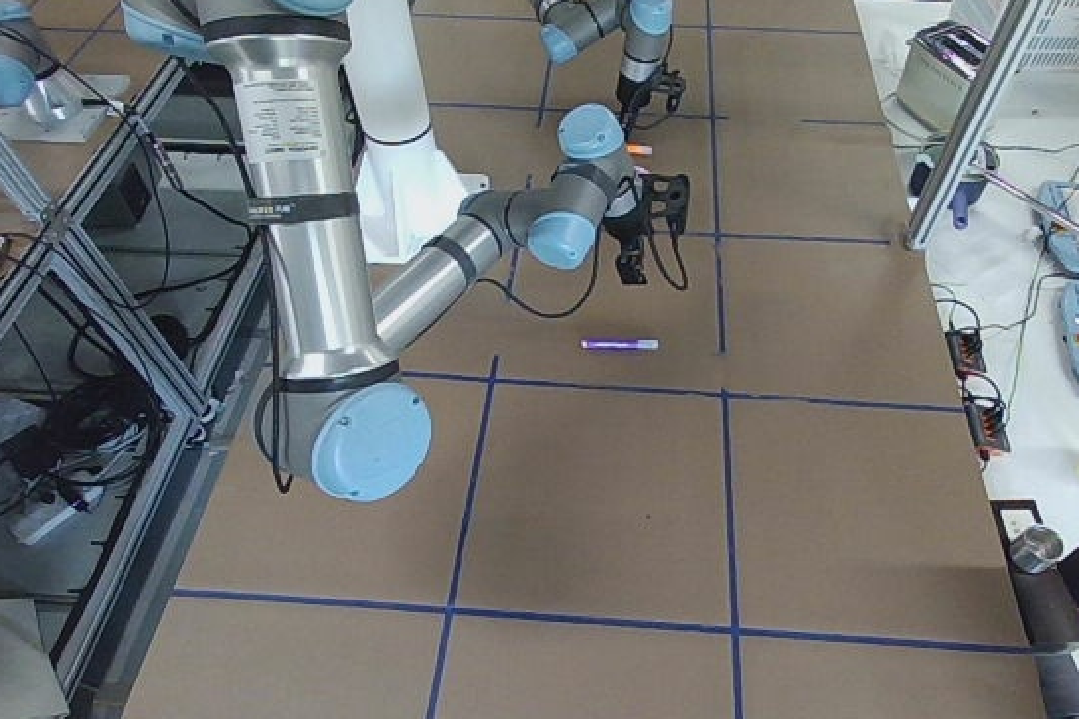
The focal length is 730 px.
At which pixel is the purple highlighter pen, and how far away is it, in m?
(591, 342), 1.292 m
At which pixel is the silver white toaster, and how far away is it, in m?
(941, 62), 1.741 m
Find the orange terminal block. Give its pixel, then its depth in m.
(985, 417), 1.287 m
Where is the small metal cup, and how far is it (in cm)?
(1036, 550), 108.5 cm
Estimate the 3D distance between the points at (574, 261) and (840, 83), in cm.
124.4
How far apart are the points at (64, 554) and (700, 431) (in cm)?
168.7
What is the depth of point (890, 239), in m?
1.451
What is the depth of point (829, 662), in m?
0.980
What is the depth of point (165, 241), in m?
2.475
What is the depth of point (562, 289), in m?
1.381
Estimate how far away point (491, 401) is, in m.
1.231
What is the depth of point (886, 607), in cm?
102.8
